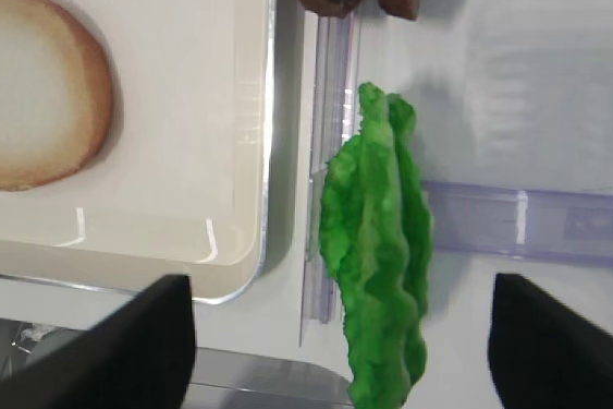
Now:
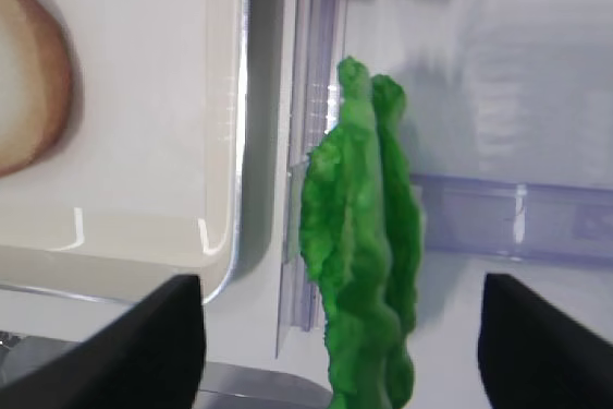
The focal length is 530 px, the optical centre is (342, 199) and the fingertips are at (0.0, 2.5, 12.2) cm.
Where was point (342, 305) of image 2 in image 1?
[369, 291]
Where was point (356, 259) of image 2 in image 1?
[381, 252]
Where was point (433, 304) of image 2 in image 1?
[438, 299]
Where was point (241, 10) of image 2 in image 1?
[267, 33]
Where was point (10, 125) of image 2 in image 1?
[59, 138]
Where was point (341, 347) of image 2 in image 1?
[359, 334]
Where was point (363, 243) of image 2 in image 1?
[386, 239]
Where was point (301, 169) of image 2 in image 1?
[320, 176]
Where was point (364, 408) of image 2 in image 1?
[387, 376]
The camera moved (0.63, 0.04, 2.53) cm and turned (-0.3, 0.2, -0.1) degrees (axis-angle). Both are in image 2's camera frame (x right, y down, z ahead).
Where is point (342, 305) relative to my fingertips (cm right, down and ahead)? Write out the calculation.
Match in image 1: (369, 291)
Lens distortion: small
Without the rotation = (369, 291) rotated by (0.3, -0.2, 0.1) degrees = (367, 288)
Shift in x = 367 - 342 = 25 px
Pixels from centre = 367 - 342 = 25 px
Depth = (focal length * move right - pixels from centre * move ahead) / shift = (530 * 0.63 - 25 * 2.53) / 25 = (333.9 - 63.25) / 25 = 270.65 / 25 = 10.8 cm
Right of the camera = (x - centre x) * depth / focal length = (342 - 342) * 10.8 / 530 = 0.0 cm
Down from the camera = (y - centre y) * depth / focal length = (305 - 199) * 10.8 / 530 = 2.2 cm
From the fingertips = (right, down, depth) - fingertips = (0.0, 2.2, 10.8) - (0.0, 2.5, 12.2) = (0.0, -0.3, -1.4) cm
Would the fingertips close on that exact spot? yes
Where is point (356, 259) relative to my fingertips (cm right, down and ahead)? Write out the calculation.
Match in image 1: (381, 252)
Lens distortion: small
Without the rotation = (381, 252) rotated by (0.3, -0.2, 0.1) degrees = (379, 249)
Shift in x = 379 - 356 = 23 px
Pixels from centre = 379 - 342 = 37 px
Depth = (focal length * move right - pixels from centre * move ahead) / shift = (530 * 0.63 - 37 * 2.53) / 23 = (333.9 - 93.61) / 23 = 240.29 / 23 = 10.4 cm
Right of the camera = (x - centre x) * depth / focal length = (356 - 342) * 10.4 / 530 = 0.3 cm
Down from the camera = (y - centre y) * depth / focal length = (259 - 199) * 10.4 / 530 = 1.2 cm
From the fingertips = (right, down, depth) - fingertips = (0.3, 1.2, 10.4) - (0.0, 2.5, 12.2) = (0.3, -1.3, -1.8) cm
Would the fingertips close on that exact spot? no
